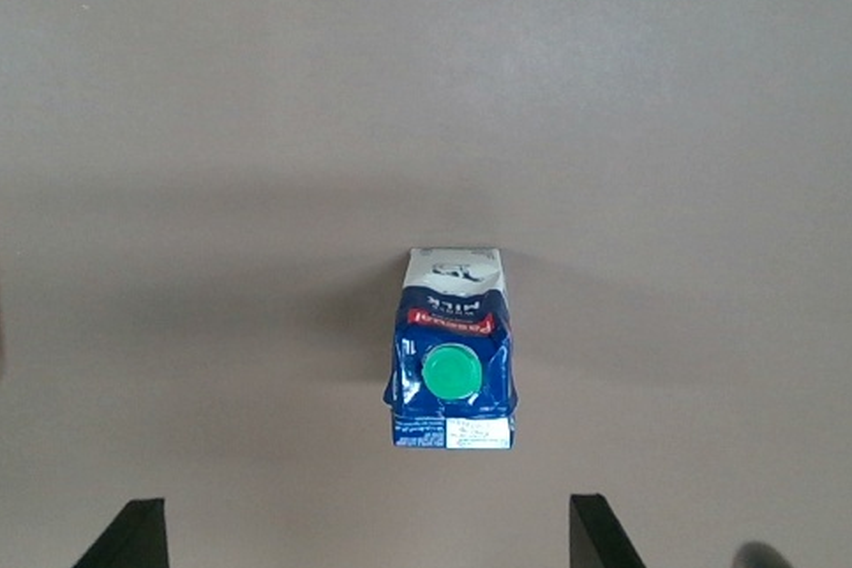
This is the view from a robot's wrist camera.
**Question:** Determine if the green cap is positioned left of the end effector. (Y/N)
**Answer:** N

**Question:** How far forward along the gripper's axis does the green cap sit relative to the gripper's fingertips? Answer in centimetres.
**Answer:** 22.4 cm

